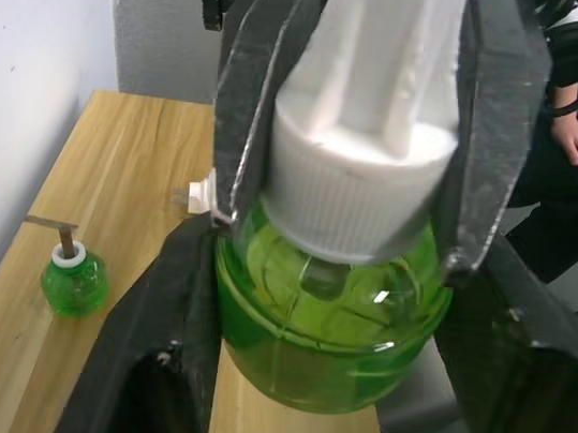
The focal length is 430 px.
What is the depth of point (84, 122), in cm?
48.8
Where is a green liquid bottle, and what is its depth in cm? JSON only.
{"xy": [328, 323], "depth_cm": 6.4}
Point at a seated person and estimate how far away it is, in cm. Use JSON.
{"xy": [576, 140], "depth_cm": 90.5}
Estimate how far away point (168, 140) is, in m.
0.487
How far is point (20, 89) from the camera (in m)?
0.401
